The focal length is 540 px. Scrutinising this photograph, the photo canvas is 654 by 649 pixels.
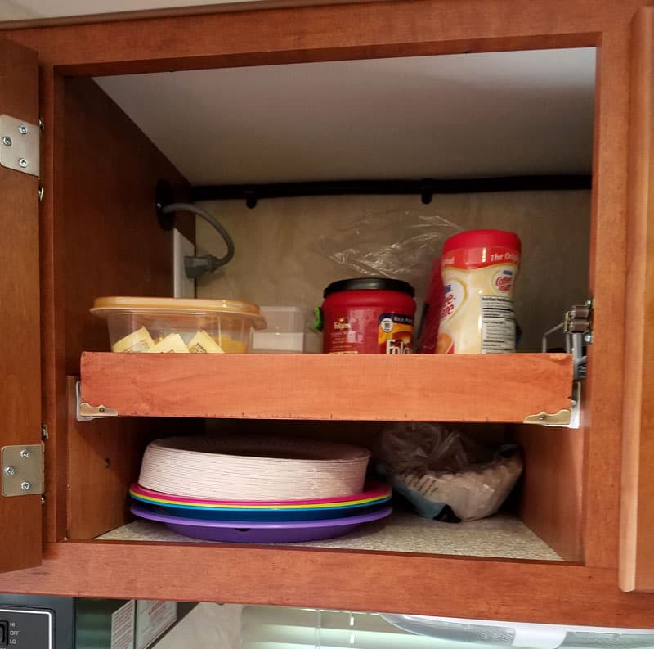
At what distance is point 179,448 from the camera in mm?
749

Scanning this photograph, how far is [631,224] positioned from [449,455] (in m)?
0.47

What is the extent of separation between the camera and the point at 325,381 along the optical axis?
1.82 ft

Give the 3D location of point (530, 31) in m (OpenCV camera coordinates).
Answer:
(0.21, -0.30, 0.55)

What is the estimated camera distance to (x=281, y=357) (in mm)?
559

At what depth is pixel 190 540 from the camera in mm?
617

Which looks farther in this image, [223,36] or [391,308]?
[391,308]

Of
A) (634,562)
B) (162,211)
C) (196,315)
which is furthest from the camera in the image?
(162,211)

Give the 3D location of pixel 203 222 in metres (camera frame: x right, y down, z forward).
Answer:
(-0.24, -0.20, 1.07)

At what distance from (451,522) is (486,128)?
576mm

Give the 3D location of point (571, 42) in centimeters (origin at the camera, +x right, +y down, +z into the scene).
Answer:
(25, -29, 55)

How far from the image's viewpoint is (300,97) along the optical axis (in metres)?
0.73

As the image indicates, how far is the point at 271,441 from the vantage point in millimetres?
876

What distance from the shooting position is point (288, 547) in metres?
0.57

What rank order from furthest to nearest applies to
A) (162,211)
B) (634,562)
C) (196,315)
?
(162,211) > (196,315) > (634,562)

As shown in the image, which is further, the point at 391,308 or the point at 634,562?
the point at 391,308

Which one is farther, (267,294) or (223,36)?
(267,294)

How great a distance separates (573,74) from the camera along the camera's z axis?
0.66m

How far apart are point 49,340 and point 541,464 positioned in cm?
61

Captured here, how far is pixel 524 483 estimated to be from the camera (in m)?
0.79

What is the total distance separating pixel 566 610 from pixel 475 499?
0.22m

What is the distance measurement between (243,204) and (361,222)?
23 cm

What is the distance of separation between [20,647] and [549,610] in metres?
0.60
